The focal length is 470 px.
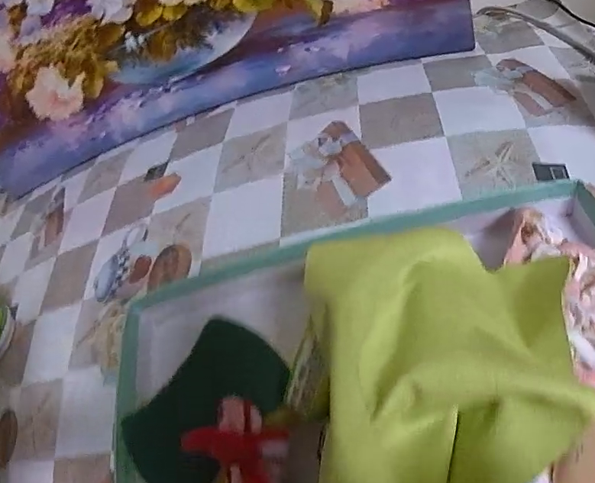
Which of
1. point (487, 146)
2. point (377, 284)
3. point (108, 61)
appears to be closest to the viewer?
point (377, 284)

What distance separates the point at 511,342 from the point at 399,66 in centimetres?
34.1

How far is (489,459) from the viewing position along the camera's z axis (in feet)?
0.461

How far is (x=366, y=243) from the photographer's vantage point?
201mm

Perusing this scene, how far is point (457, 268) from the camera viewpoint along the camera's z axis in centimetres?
20.3

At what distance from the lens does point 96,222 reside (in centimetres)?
43.7

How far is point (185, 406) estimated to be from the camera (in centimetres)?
23.1

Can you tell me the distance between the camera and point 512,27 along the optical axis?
0.431 m

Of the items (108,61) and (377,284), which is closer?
(377,284)

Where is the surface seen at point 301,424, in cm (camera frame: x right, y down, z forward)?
(0.0, 8.8, 21.7)

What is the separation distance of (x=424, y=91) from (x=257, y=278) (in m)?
0.222

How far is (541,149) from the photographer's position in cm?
30.5

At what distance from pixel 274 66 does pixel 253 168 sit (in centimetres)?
13.8

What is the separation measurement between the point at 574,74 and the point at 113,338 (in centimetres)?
44.0

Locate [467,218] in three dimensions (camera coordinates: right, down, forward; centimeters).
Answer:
(9.8, -1.6, 26.4)

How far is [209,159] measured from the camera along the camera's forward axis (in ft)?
1.379

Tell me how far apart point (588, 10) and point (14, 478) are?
0.730 m

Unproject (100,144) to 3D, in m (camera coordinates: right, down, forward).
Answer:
(-0.237, -0.125, 0.522)

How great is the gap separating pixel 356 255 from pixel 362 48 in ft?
1.037

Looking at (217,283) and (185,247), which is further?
(185,247)

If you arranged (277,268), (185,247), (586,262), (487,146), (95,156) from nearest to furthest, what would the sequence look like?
(586,262), (277,268), (487,146), (185,247), (95,156)

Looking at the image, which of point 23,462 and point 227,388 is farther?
point 23,462

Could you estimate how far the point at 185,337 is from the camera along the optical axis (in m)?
0.298
